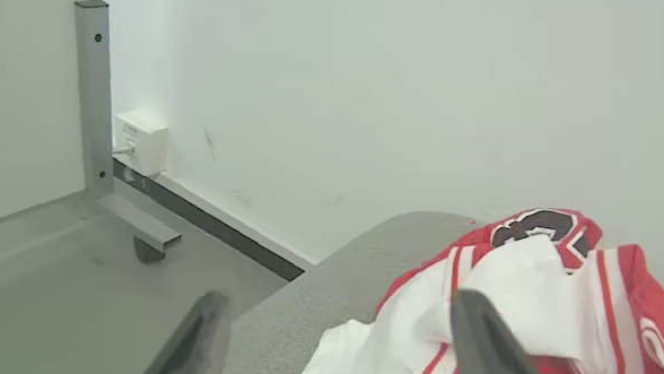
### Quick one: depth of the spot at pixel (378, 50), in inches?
28 inches

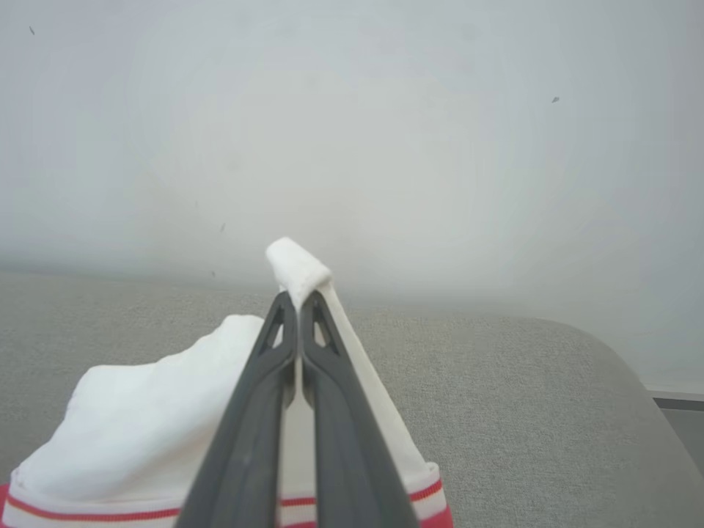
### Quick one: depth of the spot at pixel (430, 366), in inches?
14 inches

